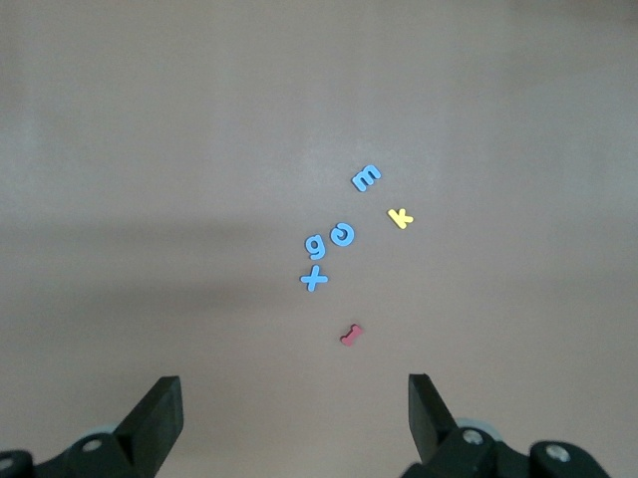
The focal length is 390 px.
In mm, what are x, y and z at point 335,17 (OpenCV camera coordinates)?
(19, -295, 506)

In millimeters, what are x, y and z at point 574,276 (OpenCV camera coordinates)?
(394, 56, 593)

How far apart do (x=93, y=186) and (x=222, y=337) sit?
0.864 ft

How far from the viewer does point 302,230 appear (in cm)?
53.6

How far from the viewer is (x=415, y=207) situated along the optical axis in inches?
21.67

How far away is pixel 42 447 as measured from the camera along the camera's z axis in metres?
0.532

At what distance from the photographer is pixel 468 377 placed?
0.594 metres

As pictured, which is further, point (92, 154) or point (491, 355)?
point (491, 355)

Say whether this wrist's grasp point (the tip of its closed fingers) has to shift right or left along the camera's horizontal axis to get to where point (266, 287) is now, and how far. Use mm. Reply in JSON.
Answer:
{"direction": "left", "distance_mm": 65}

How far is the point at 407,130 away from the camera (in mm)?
536

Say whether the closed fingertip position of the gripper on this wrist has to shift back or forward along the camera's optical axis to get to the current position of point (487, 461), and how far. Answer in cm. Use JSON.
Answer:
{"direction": "back", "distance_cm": 6.8}

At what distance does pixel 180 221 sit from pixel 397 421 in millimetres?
437

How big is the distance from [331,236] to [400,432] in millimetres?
326

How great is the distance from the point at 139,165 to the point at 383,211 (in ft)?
1.094

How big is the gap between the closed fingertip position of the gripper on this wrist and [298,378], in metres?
0.424

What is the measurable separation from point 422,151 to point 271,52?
0.243 m

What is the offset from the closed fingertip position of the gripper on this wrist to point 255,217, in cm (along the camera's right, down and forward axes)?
(-7.8, -9.1, 36.3)

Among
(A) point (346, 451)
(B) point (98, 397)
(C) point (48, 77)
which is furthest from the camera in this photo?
(A) point (346, 451)

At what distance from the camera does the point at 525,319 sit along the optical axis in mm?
593

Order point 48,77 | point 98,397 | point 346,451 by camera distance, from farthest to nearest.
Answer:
point 346,451 > point 98,397 > point 48,77

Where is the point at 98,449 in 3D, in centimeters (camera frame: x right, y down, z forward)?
(-5.9, 5.5, 10.1)

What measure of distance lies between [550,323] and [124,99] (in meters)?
0.694

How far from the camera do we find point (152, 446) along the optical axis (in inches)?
4.86

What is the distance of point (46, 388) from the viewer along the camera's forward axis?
522mm

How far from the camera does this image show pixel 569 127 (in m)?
0.563

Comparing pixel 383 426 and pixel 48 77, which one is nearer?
pixel 48 77

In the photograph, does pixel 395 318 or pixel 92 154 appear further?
pixel 395 318
